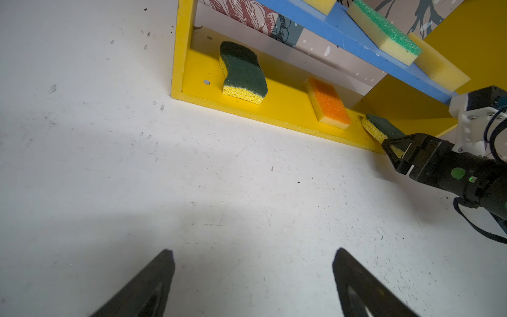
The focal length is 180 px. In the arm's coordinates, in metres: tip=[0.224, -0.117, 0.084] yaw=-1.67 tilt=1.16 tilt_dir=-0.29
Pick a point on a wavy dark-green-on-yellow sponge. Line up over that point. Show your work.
Wavy dark-green-on-yellow sponge: at (245, 85)
Going straight down, the gripper lands at: (213, 275)
Error right in the image ≈ 0.010 m
Error up in the image ≈ 0.218 m
Image right, in the arm's axes = (cos(yaw), sin(yaw)) = (cos(-1.67), sin(-1.67)) = (-0.099, -0.995)
Image up, in the arm's axes = (-sin(yaw), cos(yaw)) = (0.995, -0.099)
Move = error right · image right + error up · image up = 0.010 · (-0.099, -0.995) + 0.218 · (0.995, -0.099) = (0.216, -0.032) m
Goal = tip + move = (0.224, -0.117) + (0.216, -0.032) = (0.440, -0.149) m
Length of the move = √(0.216² + (-0.032)²) = 0.218 m
Lined up to begin with (within 0.02 m)? 0.218 ≥ 0.02, so no
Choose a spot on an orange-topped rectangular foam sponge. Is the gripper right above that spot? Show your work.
Orange-topped rectangular foam sponge: at (330, 109)
Going straight down, the gripper lands at: (213, 275)
Error right in the image ≈ 0.186 m
Error up in the image ≈ 0.256 m
Image right, in the arm's axes = (cos(yaw), sin(yaw)) = (cos(-1.67), sin(-1.67)) = (-0.099, -0.995)
Image up, in the arm's axes = (-sin(yaw), cos(yaw)) = (0.995, -0.099)
Move = error right · image right + error up · image up = 0.186 · (-0.099, -0.995) + 0.256 · (0.995, -0.099) = (0.236, -0.210) m
Goal = tip + move = (0.224, -0.117) + (0.236, -0.210) = (0.460, -0.327) m
Length of the move = √(0.236² + (-0.210)²) = 0.316 m
Lined up (within 0.02 m)? 0.316 ≥ 0.02, so no
